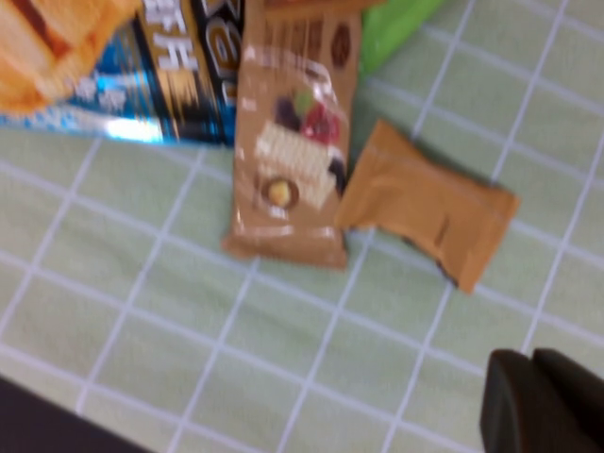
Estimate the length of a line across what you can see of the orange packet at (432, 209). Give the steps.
Actual size ≈ 7.9 cm
Endpoints: (354, 169), (498, 244)
Size in the image = √((498 − 354)² + (244 − 169)²) = 162 px
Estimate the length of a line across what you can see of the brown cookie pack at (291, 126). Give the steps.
Actual size ≈ 5.2 cm
Endpoints: (236, 120), (350, 133)
Size in the image = √((350 − 236)² + (133 − 120)²) = 115 px
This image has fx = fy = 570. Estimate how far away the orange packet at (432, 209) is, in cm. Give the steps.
Depth = focal length × actual size / size in the image = 570 × 7.9 / 162 = 27.8 cm
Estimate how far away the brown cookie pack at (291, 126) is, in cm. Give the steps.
Depth = focal length × actual size / size in the image = 570 × 5.2 / 115 = 25.8 cm
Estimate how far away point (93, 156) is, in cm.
27.3
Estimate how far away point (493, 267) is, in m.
0.288
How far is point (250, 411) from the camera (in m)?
0.268
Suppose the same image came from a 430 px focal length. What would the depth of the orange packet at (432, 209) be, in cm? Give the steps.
Depth = focal length × actual size / size in the image = 430 × 7.9 / 162 = 21.0 cm
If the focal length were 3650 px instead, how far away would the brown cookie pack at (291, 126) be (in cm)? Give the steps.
Depth = focal length × actual size / size in the image = 3650 × 5.2 / 115 = 165.0 cm
